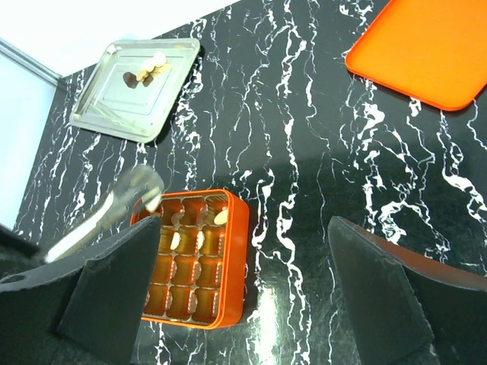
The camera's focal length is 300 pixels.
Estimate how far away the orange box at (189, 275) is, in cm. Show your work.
True size ~ 18.5 cm
Edge pixels: (189, 192), (189, 326)
Size in pixels = 326 - 192 = 134 px
Distance = focal length * true size / size in pixels = 300 * 18.5 / 134 = 41.4 cm
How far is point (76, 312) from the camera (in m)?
0.08
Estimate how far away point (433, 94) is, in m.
0.39
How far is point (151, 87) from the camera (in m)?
0.67
